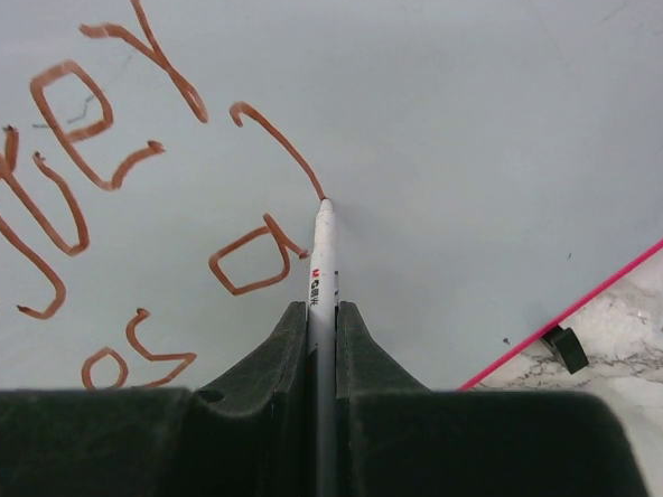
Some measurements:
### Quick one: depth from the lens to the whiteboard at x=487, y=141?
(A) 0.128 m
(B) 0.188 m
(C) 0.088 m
B

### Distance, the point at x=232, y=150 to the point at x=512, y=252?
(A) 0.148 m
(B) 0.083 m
A

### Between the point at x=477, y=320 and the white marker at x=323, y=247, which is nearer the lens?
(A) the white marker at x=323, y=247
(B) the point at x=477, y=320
A

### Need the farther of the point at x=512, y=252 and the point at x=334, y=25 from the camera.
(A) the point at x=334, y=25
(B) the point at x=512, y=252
B

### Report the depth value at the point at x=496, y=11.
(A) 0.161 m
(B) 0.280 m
A

